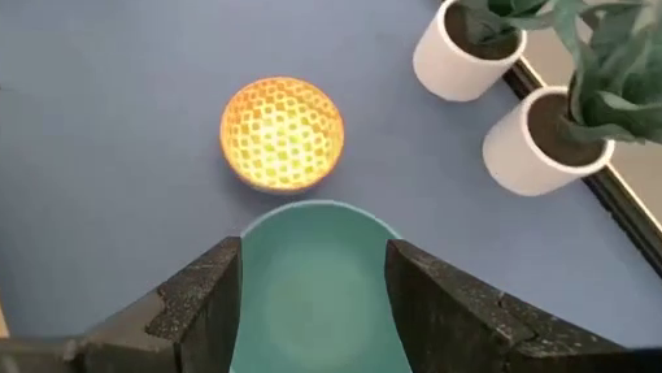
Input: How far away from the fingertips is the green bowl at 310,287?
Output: About 0.254 metres
